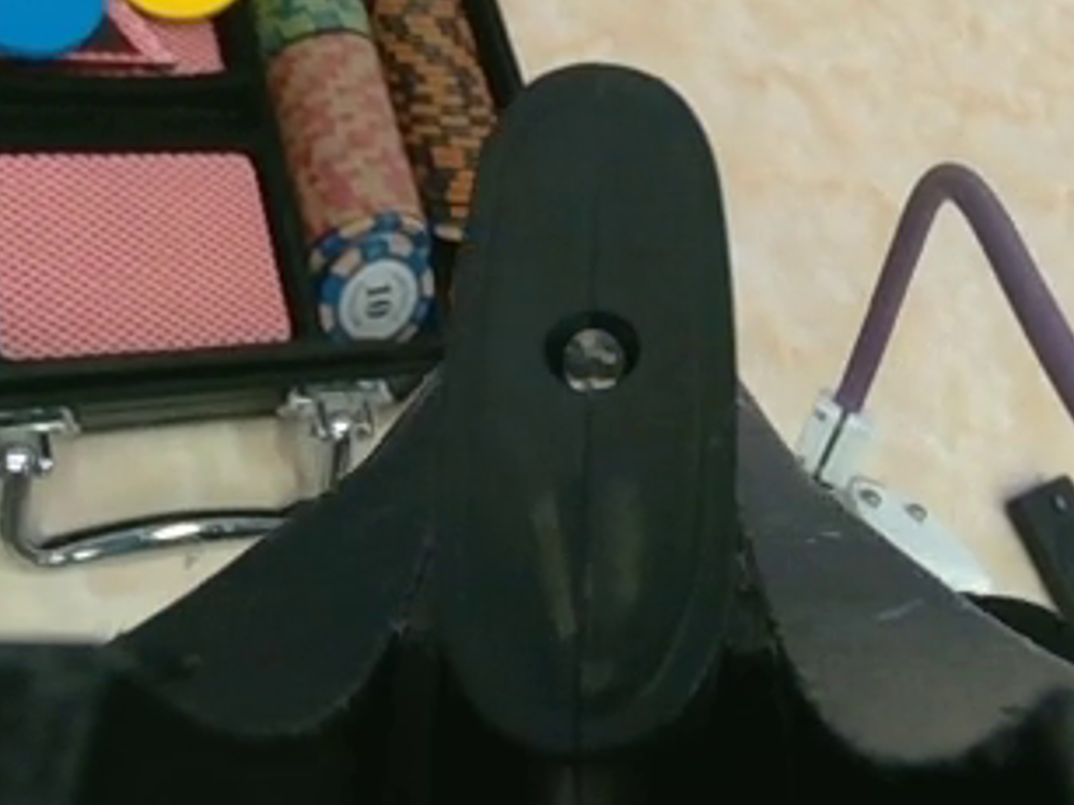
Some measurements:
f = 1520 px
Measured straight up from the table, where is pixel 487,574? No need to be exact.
351 mm.
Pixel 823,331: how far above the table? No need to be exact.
0 mm.
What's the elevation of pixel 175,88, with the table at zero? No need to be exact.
20 mm.
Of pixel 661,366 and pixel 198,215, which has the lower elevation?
Pixel 198,215.
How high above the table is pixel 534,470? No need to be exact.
354 mm.
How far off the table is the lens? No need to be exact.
417 mm.
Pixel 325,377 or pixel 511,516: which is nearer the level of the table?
Pixel 325,377.
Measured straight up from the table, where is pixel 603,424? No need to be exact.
357 mm.
